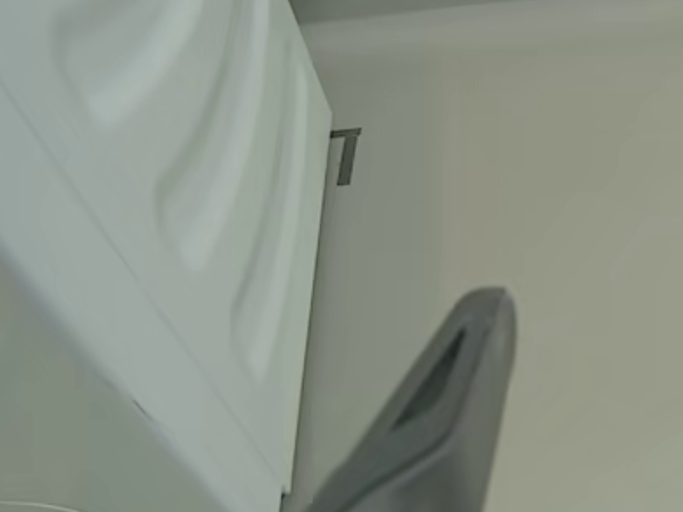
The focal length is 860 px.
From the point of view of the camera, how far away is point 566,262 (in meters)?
0.700

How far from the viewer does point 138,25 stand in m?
0.521

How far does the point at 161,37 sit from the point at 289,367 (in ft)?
0.744

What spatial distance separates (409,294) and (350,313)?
49 millimetres

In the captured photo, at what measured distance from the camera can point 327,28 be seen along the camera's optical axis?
1.104 m

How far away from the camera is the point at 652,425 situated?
1.835 feet

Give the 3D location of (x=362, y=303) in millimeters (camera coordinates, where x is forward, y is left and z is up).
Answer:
(735, -16, -38)

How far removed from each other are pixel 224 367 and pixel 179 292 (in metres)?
0.057

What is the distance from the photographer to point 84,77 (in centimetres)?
45.3

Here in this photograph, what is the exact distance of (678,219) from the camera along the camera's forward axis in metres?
0.697

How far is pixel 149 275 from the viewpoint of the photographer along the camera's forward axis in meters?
0.471

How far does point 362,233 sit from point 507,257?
0.139 metres

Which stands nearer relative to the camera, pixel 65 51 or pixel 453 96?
pixel 65 51

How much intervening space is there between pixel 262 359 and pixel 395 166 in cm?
31.9

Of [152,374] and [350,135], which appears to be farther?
[350,135]

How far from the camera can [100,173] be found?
1.474 ft

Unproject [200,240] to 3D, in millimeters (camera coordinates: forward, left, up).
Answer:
(537, 75, 9)

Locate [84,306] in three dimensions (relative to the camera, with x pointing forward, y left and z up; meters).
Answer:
(0.411, 0.102, -0.022)

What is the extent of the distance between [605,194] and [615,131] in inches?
3.80

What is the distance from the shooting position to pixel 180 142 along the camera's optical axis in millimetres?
542
